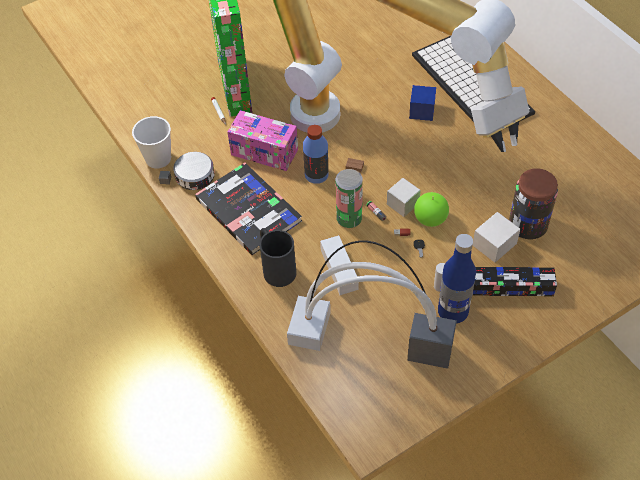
the box located at (515, 281)/the surface at (518, 28) closer to camera	the box located at (515, 281)
camera depth of the book located at (247, 206)	7 feet
the box located at (515, 281) → the surface at (215, 95) length	3 feet
the surface at (379, 458) z distance from camera	6 feet
camera depth of the cup located at (153, 141)	7 feet
